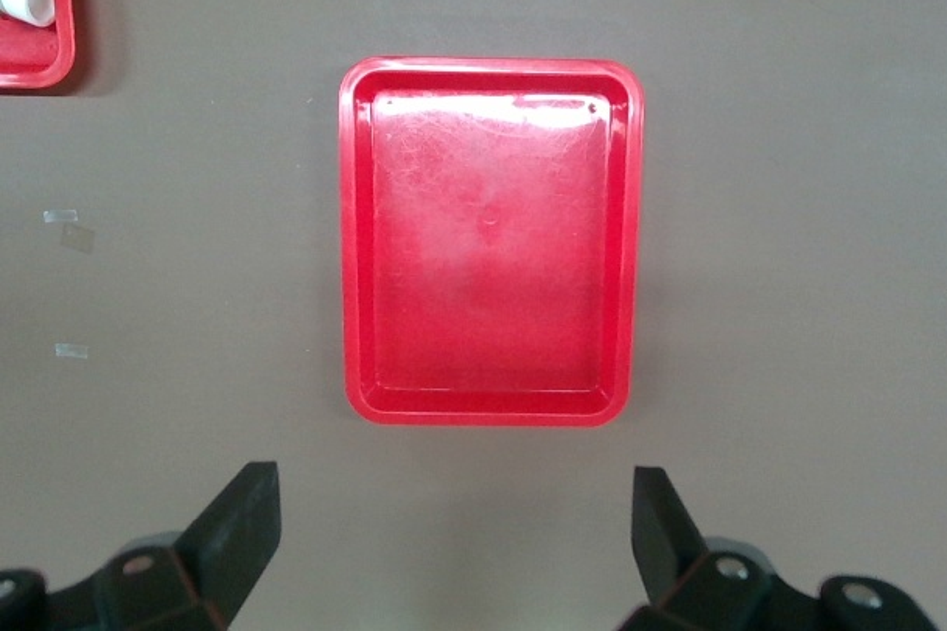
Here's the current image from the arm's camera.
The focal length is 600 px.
How far past the fingertips, in the pointing direction, is the tray at (492, 168) (centimeters)?
Answer: 40.3 cm
In the wrist image, what vertical offset does the tray at (492, 168) have from the end effector's pointing axis (centimeters)?
Answer: Up: 9.8 cm
